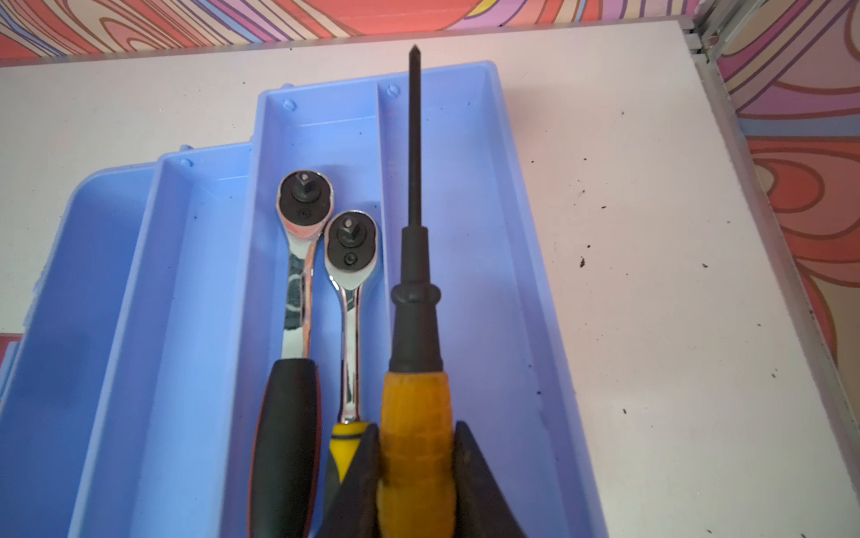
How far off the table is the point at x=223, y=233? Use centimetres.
7.5 centimetres
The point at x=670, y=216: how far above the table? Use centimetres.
0.0 centimetres
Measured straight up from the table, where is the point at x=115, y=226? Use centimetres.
4.1 centimetres
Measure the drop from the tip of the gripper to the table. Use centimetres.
13.5 centimetres
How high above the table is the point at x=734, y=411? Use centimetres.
0.0 centimetres
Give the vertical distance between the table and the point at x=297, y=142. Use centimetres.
11.1 centimetres
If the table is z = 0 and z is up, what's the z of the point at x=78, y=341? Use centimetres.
4.5 centimetres
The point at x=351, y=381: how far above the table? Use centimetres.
11.6 centimetres
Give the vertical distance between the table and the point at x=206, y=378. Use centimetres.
7.5 centimetres
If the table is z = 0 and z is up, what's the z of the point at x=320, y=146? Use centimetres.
10.9 centimetres
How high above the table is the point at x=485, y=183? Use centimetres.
10.6 centimetres
